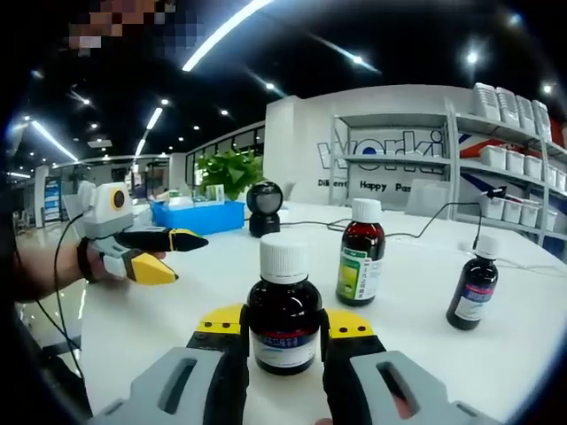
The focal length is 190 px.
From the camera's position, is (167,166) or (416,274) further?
(167,166)

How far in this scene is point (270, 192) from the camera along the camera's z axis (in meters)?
0.450

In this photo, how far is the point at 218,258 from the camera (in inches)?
12.62

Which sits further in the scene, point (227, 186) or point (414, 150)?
point (414, 150)

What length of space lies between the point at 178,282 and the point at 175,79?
3.577 m

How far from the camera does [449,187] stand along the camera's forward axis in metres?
1.203

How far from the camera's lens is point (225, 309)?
92 mm

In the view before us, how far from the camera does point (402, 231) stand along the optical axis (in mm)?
511

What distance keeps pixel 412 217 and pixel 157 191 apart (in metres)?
6.739

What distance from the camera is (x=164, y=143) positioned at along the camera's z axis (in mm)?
4988

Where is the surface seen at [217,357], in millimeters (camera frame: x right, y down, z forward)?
(-28, 53, 53)

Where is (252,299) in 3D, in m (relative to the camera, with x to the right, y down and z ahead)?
(-0.022, 0.045, 0.096)

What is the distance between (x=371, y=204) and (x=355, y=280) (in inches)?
3.05

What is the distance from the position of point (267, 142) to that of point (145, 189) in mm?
4592

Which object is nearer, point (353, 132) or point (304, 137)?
point (353, 132)

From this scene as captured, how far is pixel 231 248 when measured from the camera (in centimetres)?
37.4

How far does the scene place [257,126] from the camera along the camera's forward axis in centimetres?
428.9

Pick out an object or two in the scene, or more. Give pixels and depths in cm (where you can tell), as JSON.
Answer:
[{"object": "white counter", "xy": [532, 336]}, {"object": "green potted plant", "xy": [229, 170], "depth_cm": 73.3}, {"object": "medicine bottle", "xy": [283, 319], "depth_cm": 8.6}, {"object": "wall bearing large lettering", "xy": [376, 150]}, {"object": "blue tray", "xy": [197, 216], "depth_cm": 43.5}]
